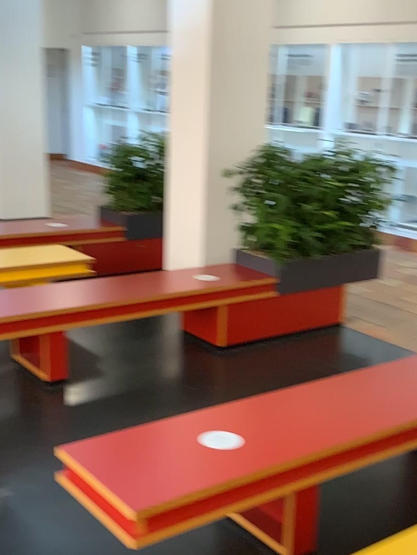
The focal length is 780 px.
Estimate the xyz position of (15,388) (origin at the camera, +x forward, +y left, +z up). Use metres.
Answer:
(4.22, 1.04, -0.60)

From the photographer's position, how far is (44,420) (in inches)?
151

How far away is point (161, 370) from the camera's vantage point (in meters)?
4.43

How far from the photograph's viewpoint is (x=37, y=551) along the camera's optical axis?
272 cm

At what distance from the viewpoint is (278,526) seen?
109 inches

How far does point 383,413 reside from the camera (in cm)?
292

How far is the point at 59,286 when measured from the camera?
465 centimetres

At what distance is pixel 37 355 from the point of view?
4.31 m

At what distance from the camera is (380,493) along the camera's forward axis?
10.3 feet

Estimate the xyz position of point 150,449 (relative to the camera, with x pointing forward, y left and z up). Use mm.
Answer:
(2585, 195, -581)

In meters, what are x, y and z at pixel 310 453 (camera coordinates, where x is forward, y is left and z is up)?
(2.60, -0.35, -0.60)

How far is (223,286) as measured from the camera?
15.8 feet
